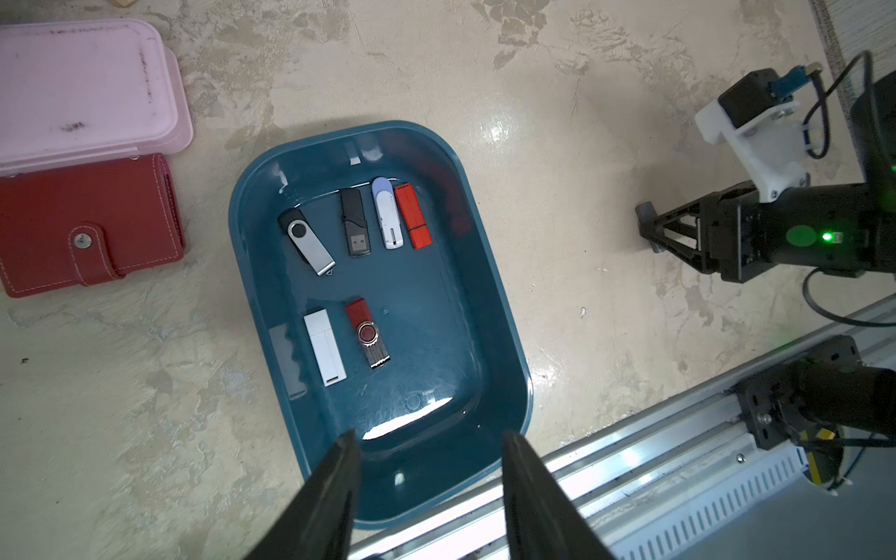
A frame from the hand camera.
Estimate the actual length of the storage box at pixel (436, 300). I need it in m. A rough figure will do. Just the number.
0.24
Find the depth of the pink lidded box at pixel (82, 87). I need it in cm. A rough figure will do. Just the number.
22
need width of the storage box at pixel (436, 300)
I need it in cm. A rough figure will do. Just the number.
16
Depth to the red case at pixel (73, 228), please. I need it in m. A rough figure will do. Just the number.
0.21
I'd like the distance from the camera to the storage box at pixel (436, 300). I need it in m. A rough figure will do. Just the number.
0.28
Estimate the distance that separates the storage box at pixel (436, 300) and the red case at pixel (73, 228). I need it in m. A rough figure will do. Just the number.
0.26
